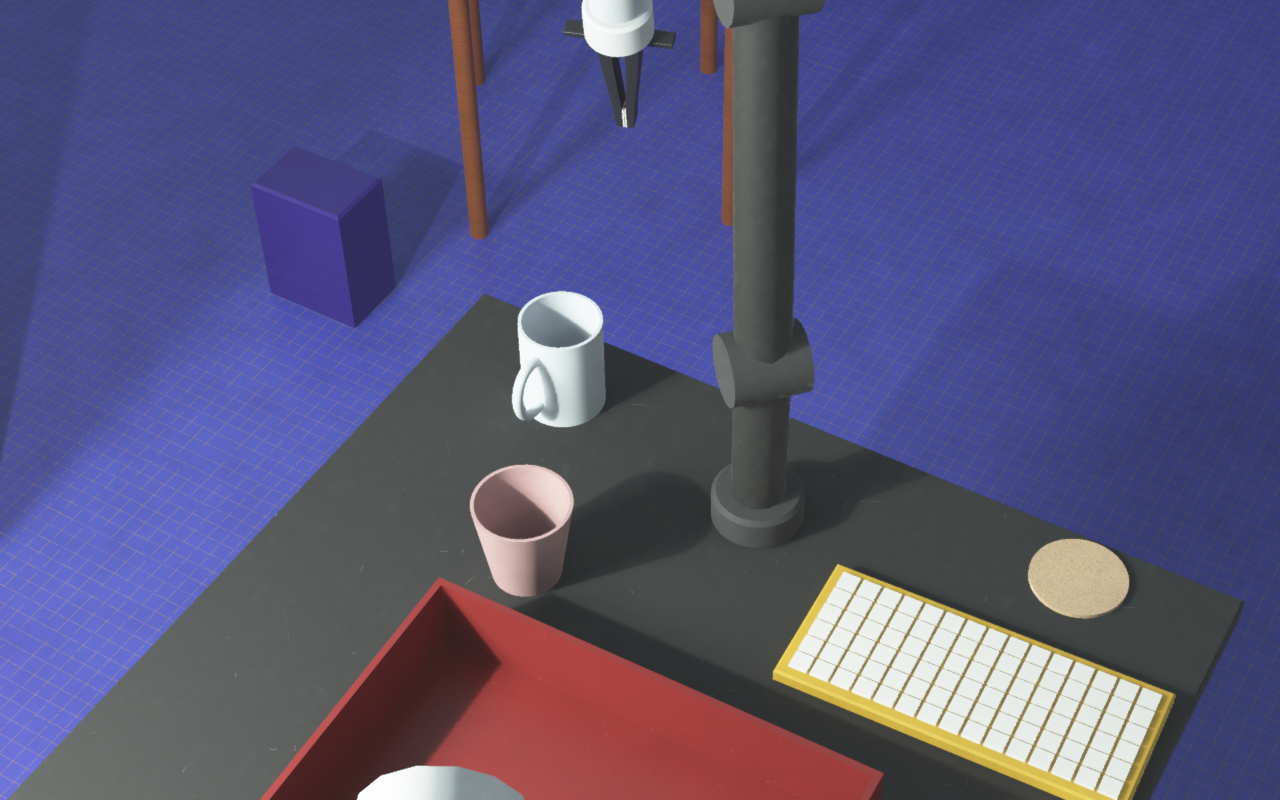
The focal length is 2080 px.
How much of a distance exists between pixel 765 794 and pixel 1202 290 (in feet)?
5.345

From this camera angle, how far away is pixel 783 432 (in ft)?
5.757

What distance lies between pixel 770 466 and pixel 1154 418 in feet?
4.032

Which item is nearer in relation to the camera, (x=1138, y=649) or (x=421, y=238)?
(x=1138, y=649)

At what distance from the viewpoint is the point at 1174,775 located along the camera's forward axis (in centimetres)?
244.4

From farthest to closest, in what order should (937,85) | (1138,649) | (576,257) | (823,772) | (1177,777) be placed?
(937,85)
(576,257)
(1177,777)
(1138,649)
(823,772)

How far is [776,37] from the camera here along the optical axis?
1.483 meters

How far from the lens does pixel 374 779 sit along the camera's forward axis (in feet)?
5.444

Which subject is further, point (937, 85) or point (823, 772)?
point (937, 85)

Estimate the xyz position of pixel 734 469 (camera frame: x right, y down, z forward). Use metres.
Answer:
(0.081, 0.060, 1.795)

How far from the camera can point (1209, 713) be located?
8.219 feet

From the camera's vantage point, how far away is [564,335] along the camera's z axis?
76.81 inches

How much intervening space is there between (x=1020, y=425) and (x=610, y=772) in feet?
4.357

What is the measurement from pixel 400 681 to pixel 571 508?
0.660ft

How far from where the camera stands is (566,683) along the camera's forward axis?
1707 mm

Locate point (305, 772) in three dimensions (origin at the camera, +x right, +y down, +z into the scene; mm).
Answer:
(-257, 286, 1601)

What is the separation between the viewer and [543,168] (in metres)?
3.245
